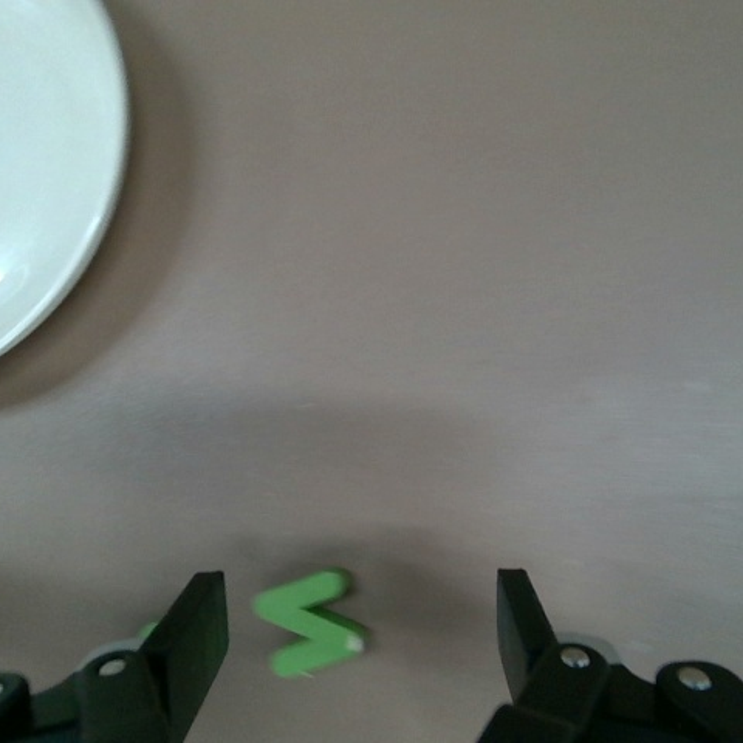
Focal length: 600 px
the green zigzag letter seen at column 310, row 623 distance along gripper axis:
4.0 cm
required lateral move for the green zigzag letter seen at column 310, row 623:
Left
